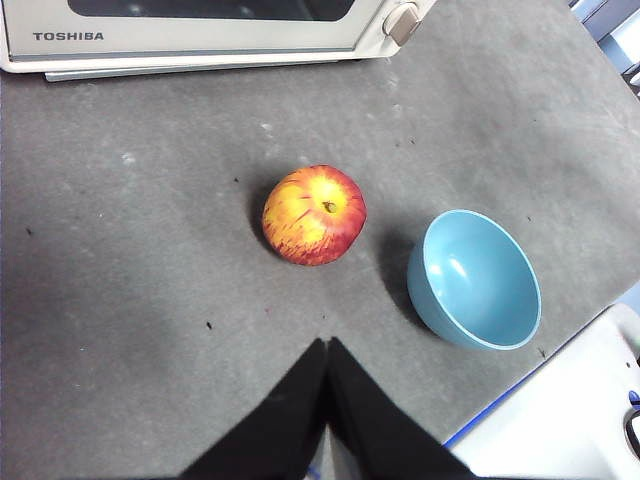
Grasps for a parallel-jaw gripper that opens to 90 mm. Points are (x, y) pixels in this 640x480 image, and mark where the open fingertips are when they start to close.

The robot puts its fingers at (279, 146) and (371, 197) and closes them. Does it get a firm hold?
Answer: No

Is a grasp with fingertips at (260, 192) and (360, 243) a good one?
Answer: Yes

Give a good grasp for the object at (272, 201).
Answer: [[268, 179], [356, 258]]

